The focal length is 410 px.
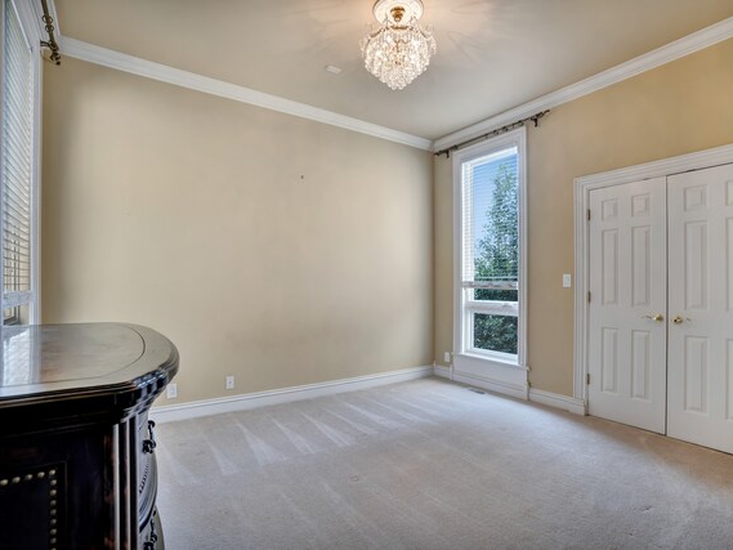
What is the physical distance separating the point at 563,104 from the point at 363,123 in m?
2.05

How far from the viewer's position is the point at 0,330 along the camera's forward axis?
159 centimetres

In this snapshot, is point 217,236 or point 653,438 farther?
point 217,236

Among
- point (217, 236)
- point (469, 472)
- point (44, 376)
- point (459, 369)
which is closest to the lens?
point (44, 376)

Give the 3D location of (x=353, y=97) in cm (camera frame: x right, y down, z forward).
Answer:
(-12, -172, 400)

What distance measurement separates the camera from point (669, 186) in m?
3.16

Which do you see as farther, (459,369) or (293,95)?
(459,369)

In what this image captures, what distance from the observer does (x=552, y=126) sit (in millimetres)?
3956

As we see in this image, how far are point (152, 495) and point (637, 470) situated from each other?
112 inches

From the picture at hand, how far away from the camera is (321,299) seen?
14.4 ft

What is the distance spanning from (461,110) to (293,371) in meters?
3.19

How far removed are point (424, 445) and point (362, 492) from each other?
804mm

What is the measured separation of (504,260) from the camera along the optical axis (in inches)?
177

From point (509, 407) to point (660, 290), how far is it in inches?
64.8

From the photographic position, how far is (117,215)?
3.36 meters

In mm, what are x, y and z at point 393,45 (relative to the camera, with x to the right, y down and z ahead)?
(175, -1467, 2642)

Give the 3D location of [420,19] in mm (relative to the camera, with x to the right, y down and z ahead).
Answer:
(368, -1723, 2786)

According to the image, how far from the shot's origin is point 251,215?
397 centimetres

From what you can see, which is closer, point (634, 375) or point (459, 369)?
point (634, 375)

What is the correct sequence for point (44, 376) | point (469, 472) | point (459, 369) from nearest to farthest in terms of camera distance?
point (44, 376) → point (469, 472) → point (459, 369)

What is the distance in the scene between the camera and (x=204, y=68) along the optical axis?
3.54m

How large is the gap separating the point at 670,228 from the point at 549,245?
3.34ft

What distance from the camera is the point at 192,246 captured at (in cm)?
367
